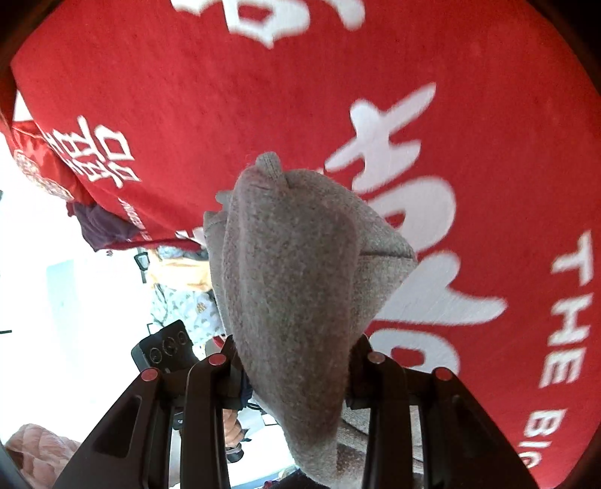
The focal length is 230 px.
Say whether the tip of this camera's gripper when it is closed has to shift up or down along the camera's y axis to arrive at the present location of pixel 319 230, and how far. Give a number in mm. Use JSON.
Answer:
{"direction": "up", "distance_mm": 45}

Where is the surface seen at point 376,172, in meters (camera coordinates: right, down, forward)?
(0.085, -0.088, 0.225)

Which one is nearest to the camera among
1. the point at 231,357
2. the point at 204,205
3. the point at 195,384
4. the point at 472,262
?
the point at 195,384

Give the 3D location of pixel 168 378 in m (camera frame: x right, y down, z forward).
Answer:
(-0.052, 0.050, 0.074)

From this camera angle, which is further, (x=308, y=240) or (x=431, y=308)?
(x=431, y=308)

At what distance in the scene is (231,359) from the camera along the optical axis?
0.288ft

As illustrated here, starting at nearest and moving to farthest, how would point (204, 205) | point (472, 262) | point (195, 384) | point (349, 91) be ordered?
point (195, 384), point (472, 262), point (349, 91), point (204, 205)

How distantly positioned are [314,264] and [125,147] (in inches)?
16.21

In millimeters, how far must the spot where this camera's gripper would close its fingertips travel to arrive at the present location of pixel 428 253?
126

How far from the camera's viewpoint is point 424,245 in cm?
17.8

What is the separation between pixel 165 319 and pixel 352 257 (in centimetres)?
131.4

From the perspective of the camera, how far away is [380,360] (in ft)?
0.26

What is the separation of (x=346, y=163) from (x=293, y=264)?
232mm

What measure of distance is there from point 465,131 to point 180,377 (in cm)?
23.7

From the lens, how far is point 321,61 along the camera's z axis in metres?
0.16

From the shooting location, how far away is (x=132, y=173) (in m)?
0.37

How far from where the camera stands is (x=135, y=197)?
47.5 cm

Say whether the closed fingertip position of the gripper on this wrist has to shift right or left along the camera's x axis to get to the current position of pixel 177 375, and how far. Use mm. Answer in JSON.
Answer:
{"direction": "left", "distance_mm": 50}

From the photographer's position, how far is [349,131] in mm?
248

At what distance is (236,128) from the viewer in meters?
0.26

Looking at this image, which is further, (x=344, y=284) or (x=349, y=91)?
(x=349, y=91)

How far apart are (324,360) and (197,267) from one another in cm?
104.9

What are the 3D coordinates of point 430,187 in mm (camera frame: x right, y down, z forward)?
(115, -58, 167)

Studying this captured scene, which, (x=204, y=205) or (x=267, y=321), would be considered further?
(x=204, y=205)

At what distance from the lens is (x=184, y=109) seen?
0.22 m

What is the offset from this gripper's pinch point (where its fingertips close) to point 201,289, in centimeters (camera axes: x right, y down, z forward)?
(-45.9, 12.8, 91.4)
